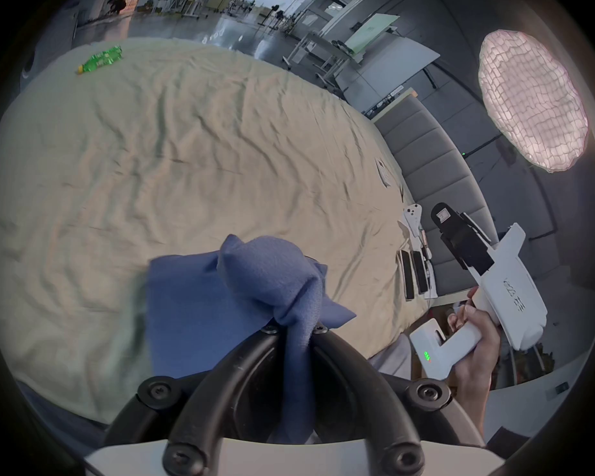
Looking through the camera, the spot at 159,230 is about 0.19 m away.
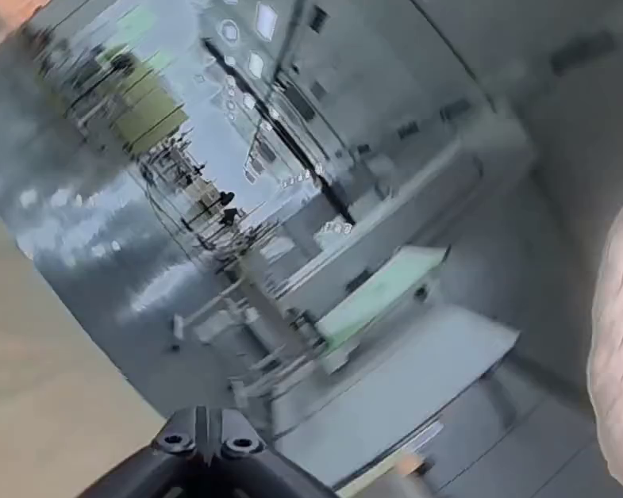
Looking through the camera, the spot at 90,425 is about 0.73 m away.
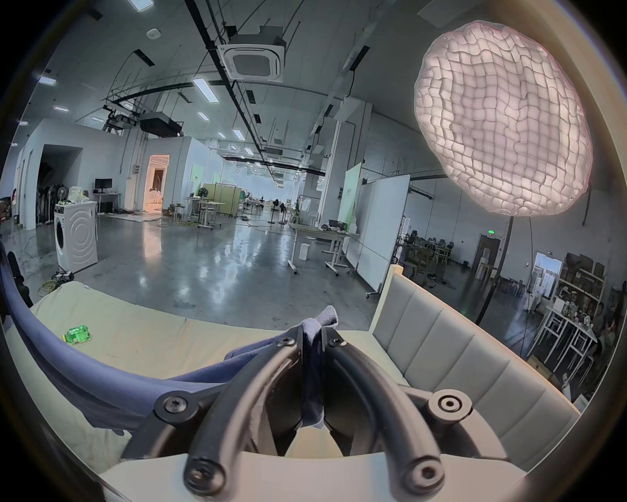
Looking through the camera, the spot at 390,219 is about 2.54 m away.
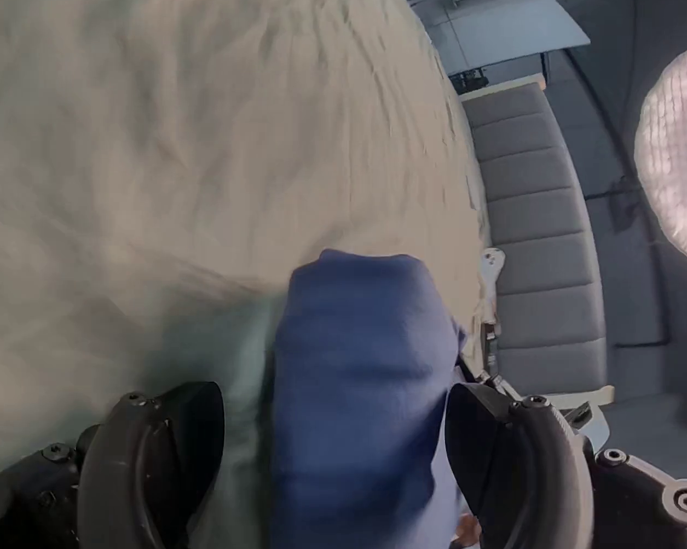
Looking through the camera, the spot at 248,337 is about 0.11 m away.
